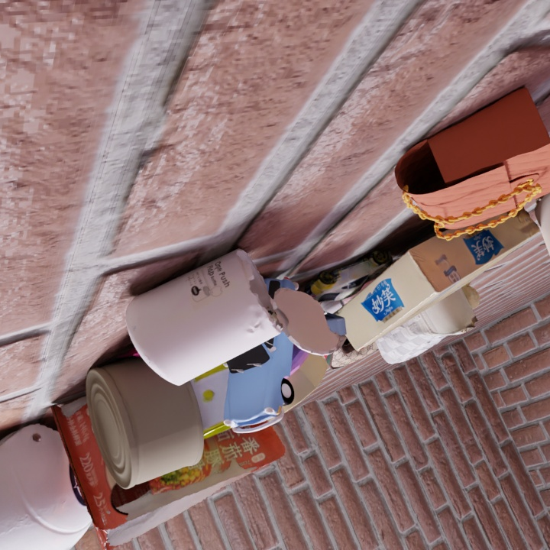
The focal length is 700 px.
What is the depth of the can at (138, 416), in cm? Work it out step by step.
Endpoints: (123, 360), (163, 475)
Real size ≈ 12.4 cm
Apparent size = √((163 − 123)² + (475 − 360)²) = 122 px
Depth = focal length × real size / apparent size = 700 × 12.4 / 122 = 71.1 cm
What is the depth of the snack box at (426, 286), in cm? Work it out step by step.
Endpoints: (345, 325), (527, 213)
Real size ≈ 24.1 cm
Apparent size = √((527 − 345)² + (325 − 213)²) = 214 px
Depth = focal length × real size / apparent size = 700 × 24.1 / 214 = 78.8 cm
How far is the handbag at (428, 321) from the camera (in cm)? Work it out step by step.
Endpoints: (380, 355), (479, 298)
Real size ≈ 16.6 cm
Apparent size = √((479 − 380)² + (355 − 298)²) = 114 px
Depth = focal length × real size / apparent size = 700 × 16.6 / 114 = 101.9 cm
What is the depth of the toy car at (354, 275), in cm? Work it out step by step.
Endpoints: (305, 291), (392, 257)
Real size ≈ 10.3 cm
Apparent size = √((392 − 305)² + (291 − 257)²) = 93 px
Depth = focal length × real size / apparent size = 700 × 10.3 / 93 = 77.5 cm
